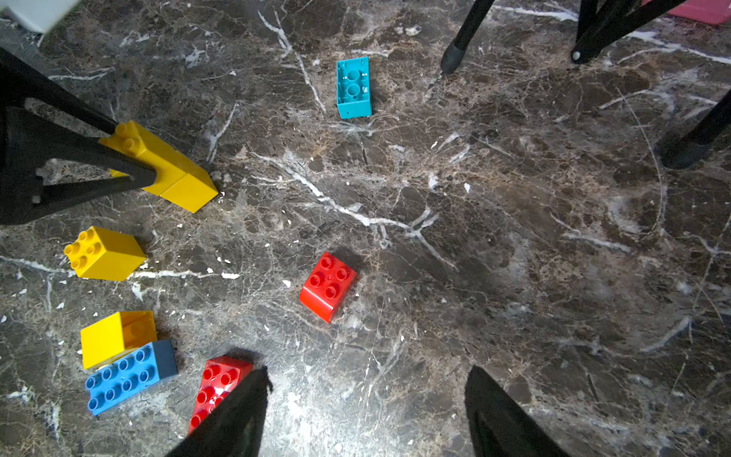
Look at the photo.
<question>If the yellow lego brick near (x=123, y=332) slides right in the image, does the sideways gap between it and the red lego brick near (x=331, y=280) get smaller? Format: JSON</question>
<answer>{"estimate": "yes"}</answer>
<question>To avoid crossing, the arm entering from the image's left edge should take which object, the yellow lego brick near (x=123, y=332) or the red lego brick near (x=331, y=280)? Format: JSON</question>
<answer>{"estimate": "the yellow lego brick"}</answer>
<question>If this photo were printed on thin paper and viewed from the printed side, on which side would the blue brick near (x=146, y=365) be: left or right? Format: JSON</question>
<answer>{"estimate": "left"}</answer>
